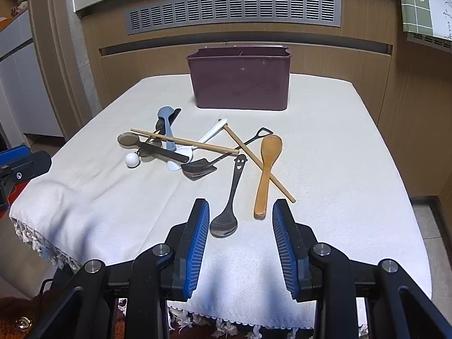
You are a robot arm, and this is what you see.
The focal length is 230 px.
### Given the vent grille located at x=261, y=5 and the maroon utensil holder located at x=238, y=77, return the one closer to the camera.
The maroon utensil holder.

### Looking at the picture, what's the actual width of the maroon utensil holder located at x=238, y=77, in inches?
7.1 inches.

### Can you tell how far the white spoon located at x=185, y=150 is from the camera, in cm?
32.8 centimeters.

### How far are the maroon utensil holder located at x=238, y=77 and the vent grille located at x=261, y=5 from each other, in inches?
9.7 inches.

